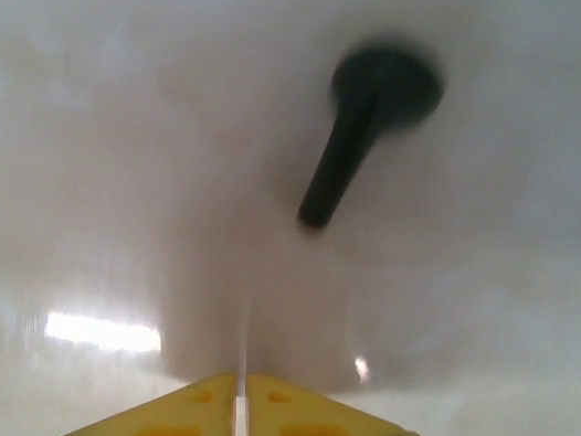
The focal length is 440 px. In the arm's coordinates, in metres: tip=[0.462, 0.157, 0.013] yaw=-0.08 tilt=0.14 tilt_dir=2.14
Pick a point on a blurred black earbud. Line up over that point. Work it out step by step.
Blurred black earbud: pixel (350, 137)
Where the gripper would land: (242, 386)
Gap right in the picture ≈ 0.019 m
Gap up in the picture ≈ 0.056 m
Picture right, in the arm's axes = (cos(yaw), sin(yaw)) = (cos(-0.08), sin(-0.08)) = (0.997, -0.080)
Picture up, in the arm's axes = (-sin(yaw), cos(yaw)) = (0.080, 0.997)
Move = gap right × picture right + gap up × picture up = 0.019 × (0.997, -0.080) + 0.056 × (0.080, 0.997) = (0.023, 0.054) m
Target = tip + move = (0.462, 0.157) + (0.023, 0.054) = (0.485, 0.211) m
Length of the move = √(0.023² + 0.054²) = 0.059 m
Already lined up (within 0.02 m)? 0.059 ≥ 0.02, so no
